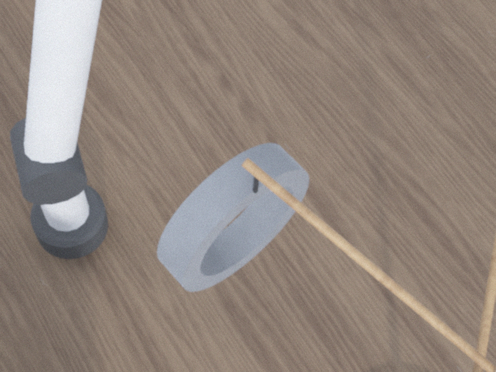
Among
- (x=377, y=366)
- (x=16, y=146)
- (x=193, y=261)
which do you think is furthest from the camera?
(x=377, y=366)

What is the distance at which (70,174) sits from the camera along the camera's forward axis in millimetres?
653

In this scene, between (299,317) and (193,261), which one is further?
(299,317)

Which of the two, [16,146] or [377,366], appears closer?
[16,146]

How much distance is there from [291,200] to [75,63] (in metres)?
0.195

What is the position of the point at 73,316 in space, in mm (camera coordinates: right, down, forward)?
(-159, 119, 752)

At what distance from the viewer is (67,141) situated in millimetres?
629

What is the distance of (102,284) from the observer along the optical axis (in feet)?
2.519

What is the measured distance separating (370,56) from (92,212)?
1.153ft

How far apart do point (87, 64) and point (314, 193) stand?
1.058 ft

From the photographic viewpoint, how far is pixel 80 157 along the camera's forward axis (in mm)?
673

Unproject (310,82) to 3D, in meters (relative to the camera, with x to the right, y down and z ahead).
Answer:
(0.067, -0.111, 0.883)

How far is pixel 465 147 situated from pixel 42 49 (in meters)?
0.477

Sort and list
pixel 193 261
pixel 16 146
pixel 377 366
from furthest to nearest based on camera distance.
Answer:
pixel 377 366
pixel 16 146
pixel 193 261

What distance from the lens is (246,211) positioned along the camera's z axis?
0.551m

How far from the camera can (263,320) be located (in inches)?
29.79

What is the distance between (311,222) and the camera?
451mm

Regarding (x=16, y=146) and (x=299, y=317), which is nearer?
(x=16, y=146)

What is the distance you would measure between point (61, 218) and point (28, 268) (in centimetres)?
7.7

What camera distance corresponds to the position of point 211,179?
46.8 cm

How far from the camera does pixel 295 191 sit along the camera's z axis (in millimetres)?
517

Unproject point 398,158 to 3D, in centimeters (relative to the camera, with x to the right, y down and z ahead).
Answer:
(15.4, -2.8, 84.3)

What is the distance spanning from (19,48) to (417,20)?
1.441 ft
